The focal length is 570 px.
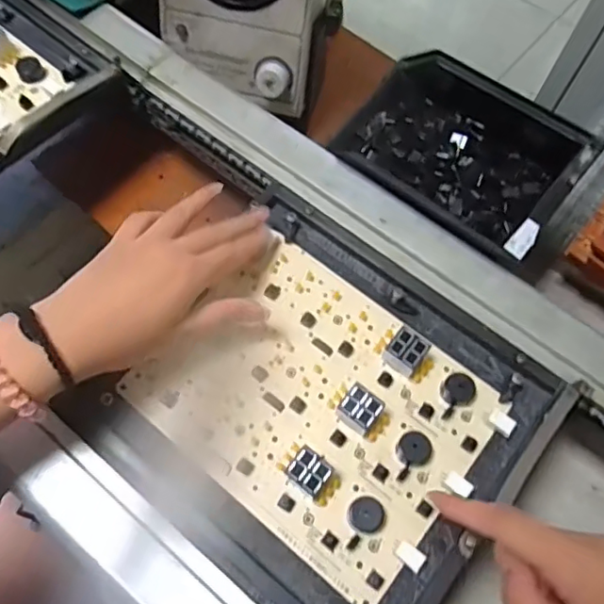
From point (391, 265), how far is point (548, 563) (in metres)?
0.232

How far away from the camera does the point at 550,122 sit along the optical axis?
1.488 ft

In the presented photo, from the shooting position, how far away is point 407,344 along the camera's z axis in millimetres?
390

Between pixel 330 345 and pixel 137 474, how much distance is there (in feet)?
0.506

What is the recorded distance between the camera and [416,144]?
498 millimetres

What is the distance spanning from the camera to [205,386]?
39.1cm

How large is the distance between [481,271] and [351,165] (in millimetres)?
134

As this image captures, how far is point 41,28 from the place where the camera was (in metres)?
0.516

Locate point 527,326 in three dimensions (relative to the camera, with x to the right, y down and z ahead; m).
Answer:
(0.156, 0.017, 0.399)

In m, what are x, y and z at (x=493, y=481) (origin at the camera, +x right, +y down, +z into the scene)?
(0.123, 0.116, 0.368)

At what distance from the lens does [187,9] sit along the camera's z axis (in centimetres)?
51.7

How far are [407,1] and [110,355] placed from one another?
156.6cm

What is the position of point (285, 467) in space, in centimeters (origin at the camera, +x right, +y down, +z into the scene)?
(-1.0, 10.7, 36.8)

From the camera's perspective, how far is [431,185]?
0.488 meters

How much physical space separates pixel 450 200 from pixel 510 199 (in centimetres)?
5.4

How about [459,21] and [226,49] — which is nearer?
[226,49]

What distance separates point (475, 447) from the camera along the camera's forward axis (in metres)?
0.375

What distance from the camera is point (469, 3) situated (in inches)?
60.33

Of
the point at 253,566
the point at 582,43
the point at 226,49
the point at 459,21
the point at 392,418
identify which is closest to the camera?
the point at 253,566

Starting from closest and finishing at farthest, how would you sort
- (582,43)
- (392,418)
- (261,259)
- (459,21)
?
(392,418)
(261,259)
(582,43)
(459,21)

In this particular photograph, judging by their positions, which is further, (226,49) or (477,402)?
(226,49)

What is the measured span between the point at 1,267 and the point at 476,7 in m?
1.443

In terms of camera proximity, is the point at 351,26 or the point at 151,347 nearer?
the point at 151,347
